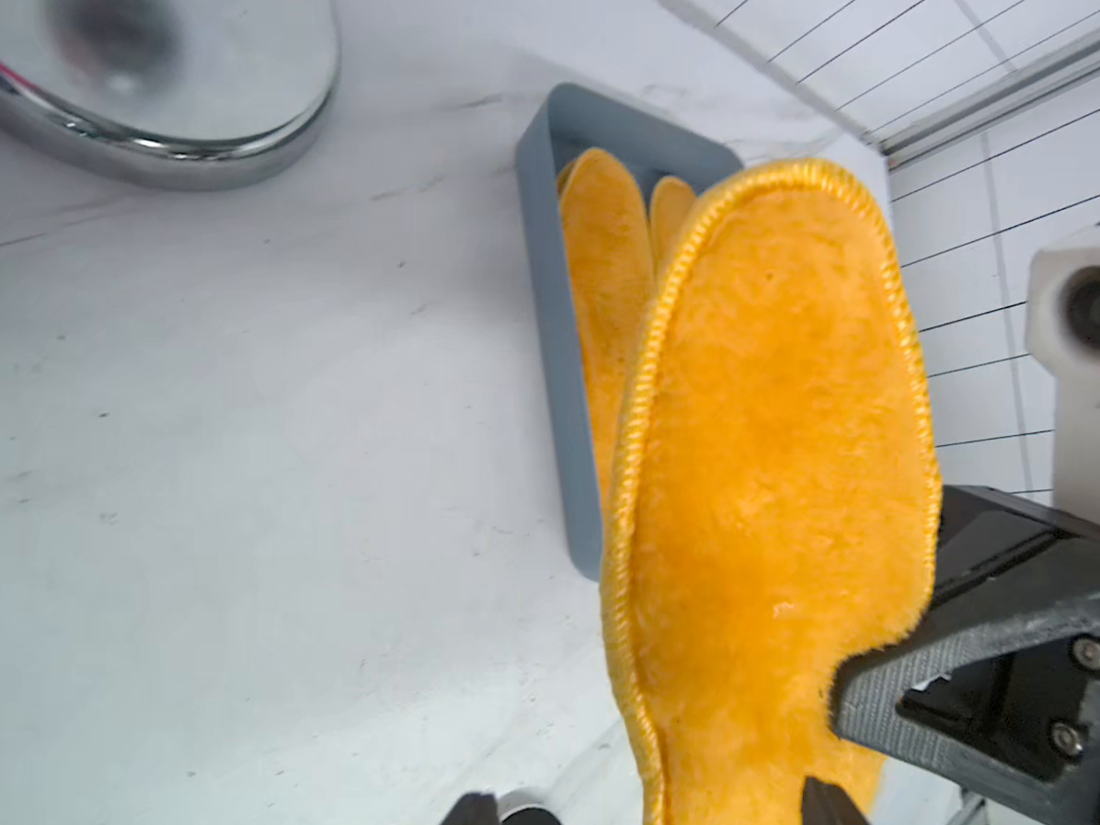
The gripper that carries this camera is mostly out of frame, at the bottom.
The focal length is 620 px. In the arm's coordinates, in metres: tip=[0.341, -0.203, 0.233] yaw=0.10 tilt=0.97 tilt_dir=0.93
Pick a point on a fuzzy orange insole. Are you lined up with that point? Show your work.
Fuzzy orange insole: at (774, 498)
Spot straight below the gripper: (248, 674)
Gap right in the picture ≈ 0.026 m
Gap up in the picture ≈ 0.047 m
Picture right, in the arm's axes = (cos(yaw), sin(yaw)) = (cos(0.10), sin(0.10)) = (0.995, 0.100)
Picture up, in the arm's axes = (-sin(yaw), cos(yaw)) = (-0.100, 0.995)
Move = gap right * picture right + gap up * picture up = 0.026 * (0.995, 0.100) + 0.047 * (-0.100, 0.995) = (0.021, 0.049) m
Goal = tip + move = (0.341, -0.203) + (0.021, 0.049) = (0.362, -0.154) m
Distance to move = sqrt(0.021^2 + 0.049^2) = 0.053 m
Lined up (within 0.02 m)? 0.053 >= 0.02, so no
